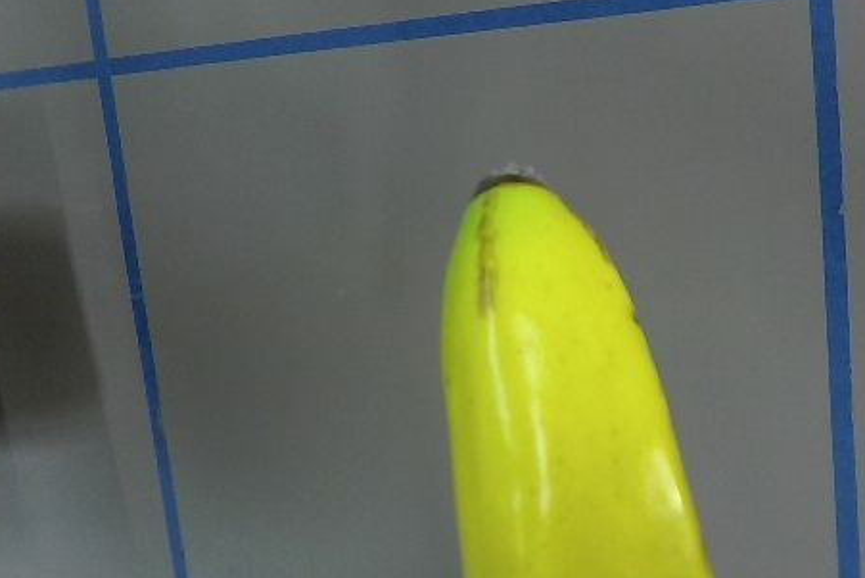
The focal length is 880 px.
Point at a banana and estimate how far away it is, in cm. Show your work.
Location: (580, 534)
Opposite edges: (451, 441), (666, 405)
Span in pixels = √((666 - 451)² + (441 - 405)²) = 218 px
Real span ≈ 3.9 cm
Depth = focal length · real span / span in pixels = 880 · 3.9 / 218 = 15.7 cm
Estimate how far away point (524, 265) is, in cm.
16.1
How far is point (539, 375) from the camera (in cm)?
15.2
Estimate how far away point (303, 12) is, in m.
0.474
